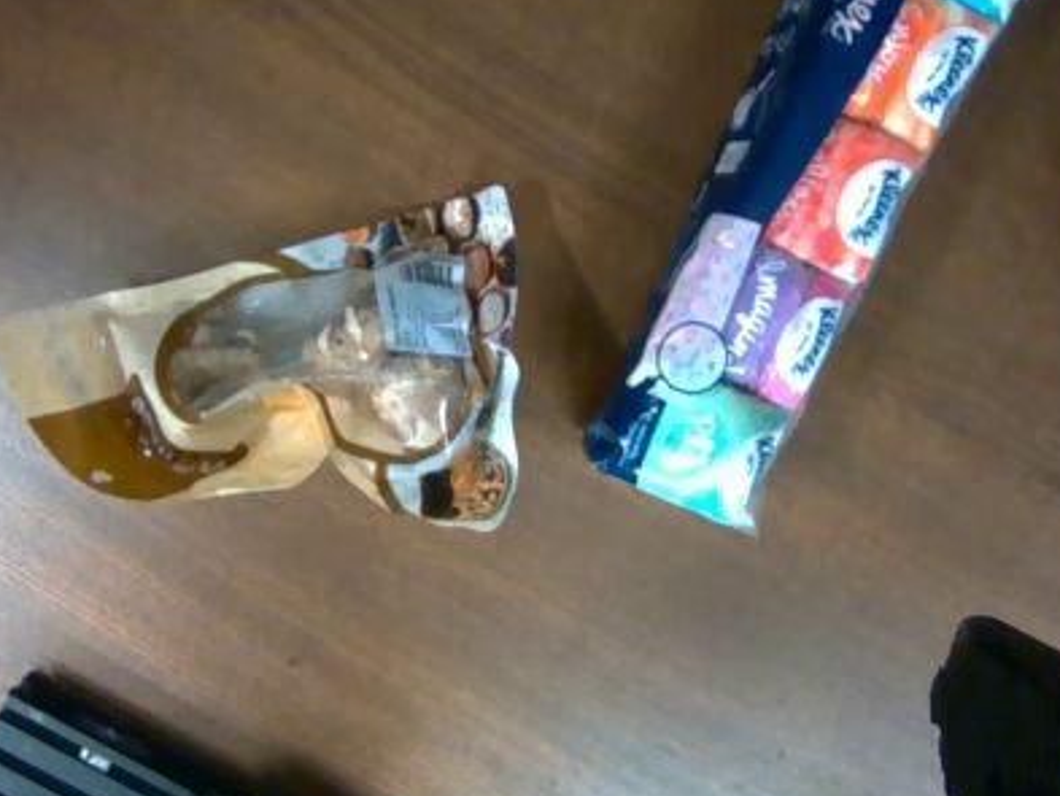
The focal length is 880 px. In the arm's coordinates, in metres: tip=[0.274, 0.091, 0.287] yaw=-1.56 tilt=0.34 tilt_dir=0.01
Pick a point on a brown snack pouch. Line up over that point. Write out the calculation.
Brown snack pouch: pixel (319, 352)
Going straight down, the gripper lands at: (498, 375)
Offset right in the picture ≈ -0.072 m
Offset up in the picture ≈ 0.008 m
Picture right, in the arm's axes = (cos(yaw), sin(yaw)) = (cos(-1.56), sin(-1.56)) = (0.011, -1.000)
Picture up, in the arm's axes = (-sin(yaw), cos(yaw)) = (1.000, 0.011)
Move = offset right × picture right + offset up × picture up = -0.072 × (0.011, -1.000) + 0.008 × (1.000, 0.011) = (0.007, 0.072) m
New position = tip + move = (0.274, 0.091) + (0.007, 0.072) = (0.281, 0.163) m
Length of the move = √(0.007² + 0.072²) = 0.072 m
Lined up before the move (within 0.02 m)? 0.072 ≥ 0.02, so no
